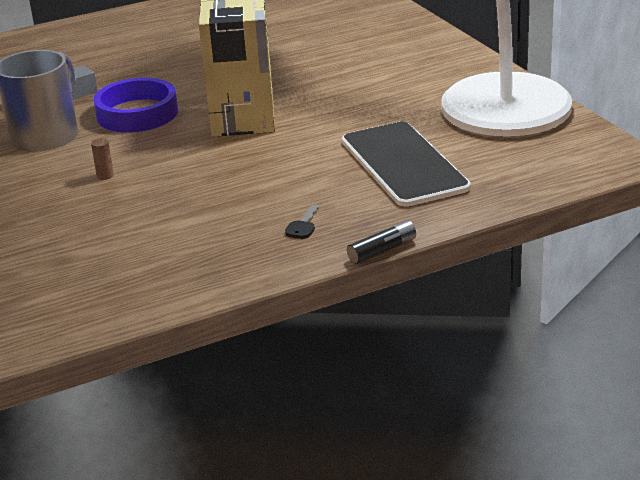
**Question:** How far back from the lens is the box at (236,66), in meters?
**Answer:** 1.28 m.

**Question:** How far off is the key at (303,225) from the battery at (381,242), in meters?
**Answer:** 0.09 m.

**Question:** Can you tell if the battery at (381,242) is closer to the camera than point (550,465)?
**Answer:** Yes.

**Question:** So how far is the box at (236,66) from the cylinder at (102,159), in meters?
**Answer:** 0.17 m.

